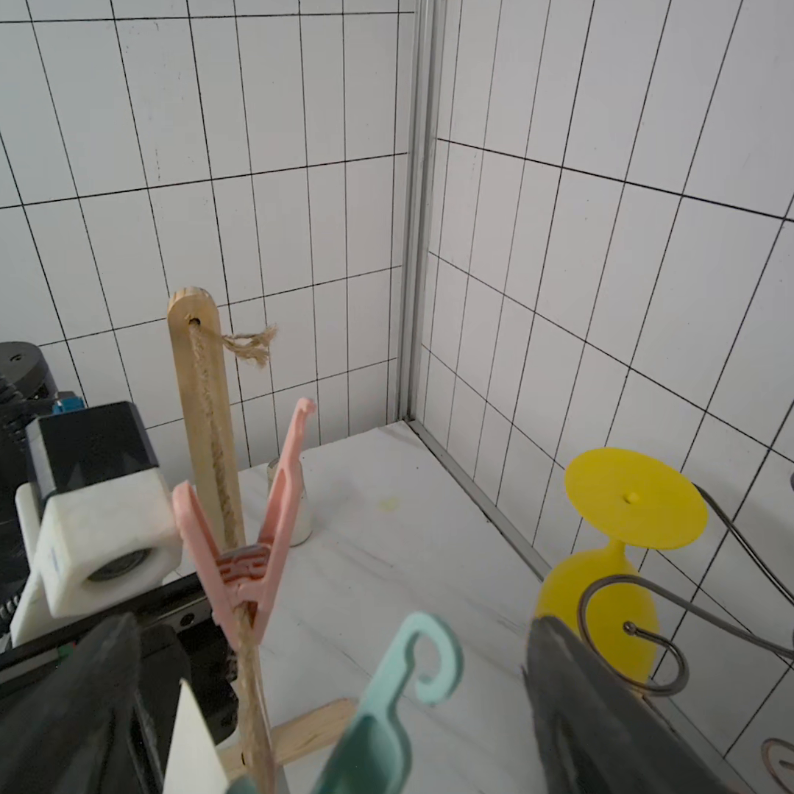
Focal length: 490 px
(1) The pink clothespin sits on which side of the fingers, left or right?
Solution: Left
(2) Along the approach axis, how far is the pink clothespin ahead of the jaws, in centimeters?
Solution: 3.2 centimeters
